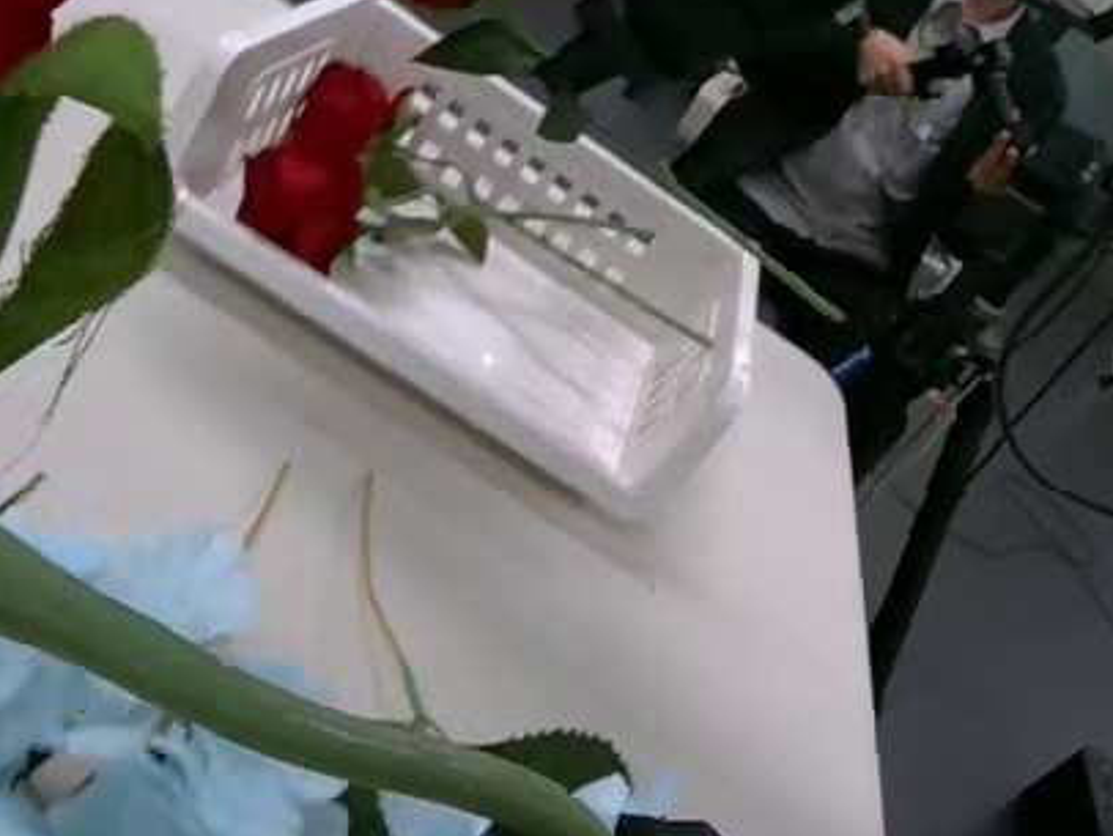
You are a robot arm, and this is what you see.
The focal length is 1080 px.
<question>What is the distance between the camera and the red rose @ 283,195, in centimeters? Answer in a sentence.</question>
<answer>The camera is separated from the red rose @ 283,195 by 61.6 centimeters.</answer>
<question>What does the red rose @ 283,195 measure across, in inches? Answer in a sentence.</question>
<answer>A gripper closing on the red rose @ 283,195 needs an opening of about 2.9 inches.</answer>
